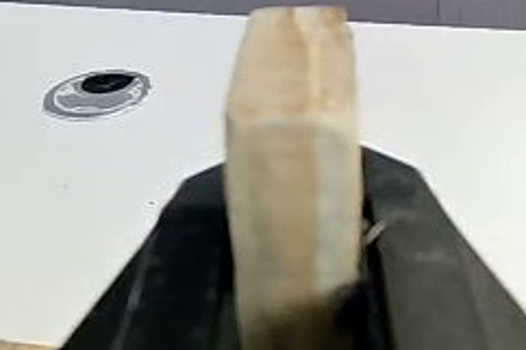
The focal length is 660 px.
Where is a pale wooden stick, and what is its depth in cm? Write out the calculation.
Pixel: (292, 107)
Edges: (235, 286), (348, 286)
Size in the image = 348 - 235 = 113 px
True size ≈ 1.1 cm
Depth = focal length · true size / size in the image = 660 · 1.1 / 113 = 6.4 cm
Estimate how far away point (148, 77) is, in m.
0.40
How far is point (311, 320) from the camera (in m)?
0.07
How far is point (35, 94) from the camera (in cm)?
38.4
